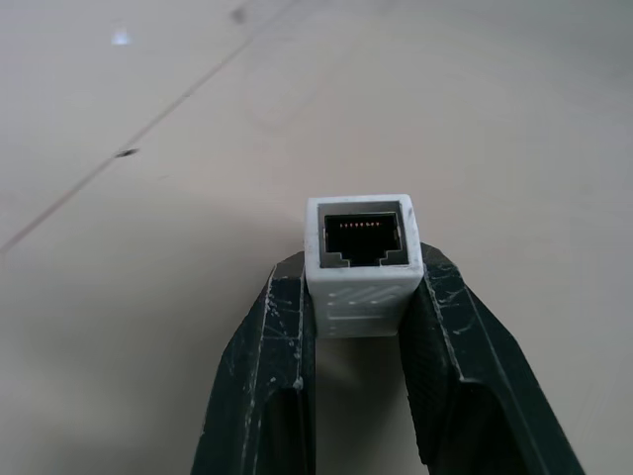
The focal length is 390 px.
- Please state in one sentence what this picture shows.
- Two dark gripper fingers hold a small white block with a rectangular, network-style socket above a pale, smooth surface.
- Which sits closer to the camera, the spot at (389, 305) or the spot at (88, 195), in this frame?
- The spot at (389, 305)
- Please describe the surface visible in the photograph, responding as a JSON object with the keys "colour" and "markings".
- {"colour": "pale off-white or grey", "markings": "a thin dark line and a few small dark marks"}
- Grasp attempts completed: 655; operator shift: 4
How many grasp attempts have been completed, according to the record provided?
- 655 grasp attempts
